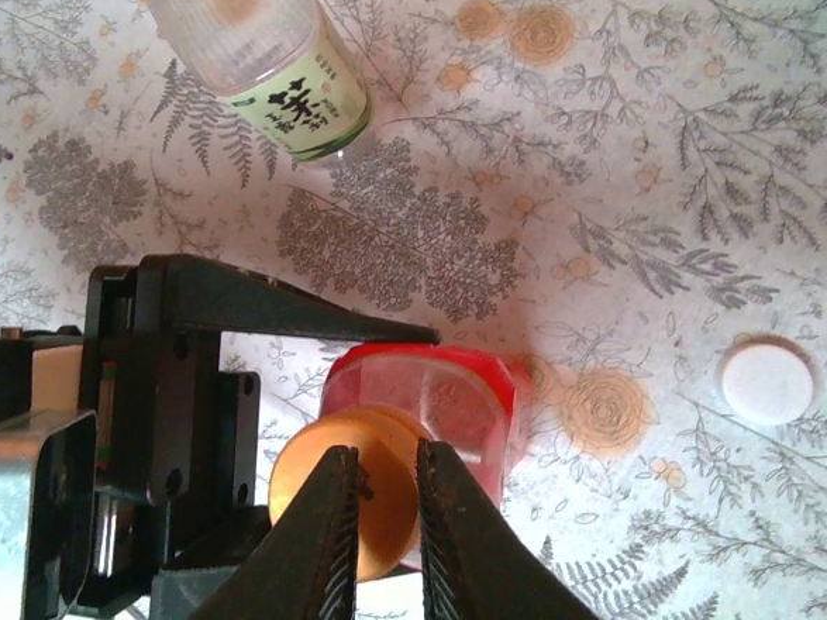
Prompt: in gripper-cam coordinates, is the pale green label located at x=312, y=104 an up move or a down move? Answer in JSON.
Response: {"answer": "up"}

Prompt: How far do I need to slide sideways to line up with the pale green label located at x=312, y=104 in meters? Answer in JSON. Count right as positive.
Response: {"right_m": -0.035}

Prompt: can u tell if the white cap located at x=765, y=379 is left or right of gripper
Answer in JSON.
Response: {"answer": "right"}

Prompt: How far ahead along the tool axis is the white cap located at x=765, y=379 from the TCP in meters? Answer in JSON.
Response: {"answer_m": 0.144}

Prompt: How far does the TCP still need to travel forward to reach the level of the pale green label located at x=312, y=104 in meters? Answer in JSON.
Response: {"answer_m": 0.207}

